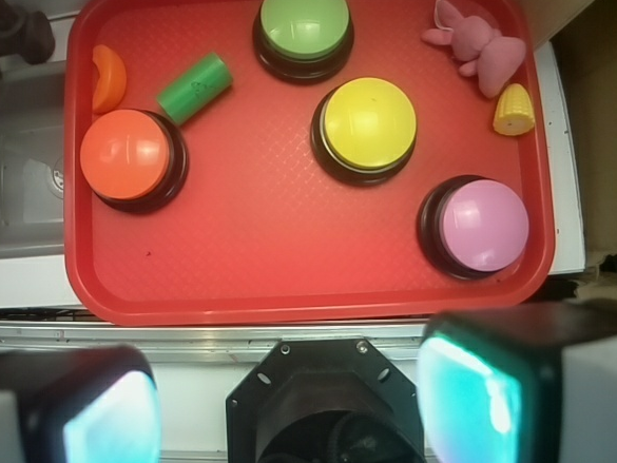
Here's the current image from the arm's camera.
### Find the real distance, not the image one, between the small yellow corn toy near (515,111) and the pink button near (478,226).
109 mm.

### What's the depth of the pink button near (478,226) in this frame?
280 mm.

### Quick check: how far is the pink plush bunny near (478,43) from the orange button near (131,155)?
302 mm.

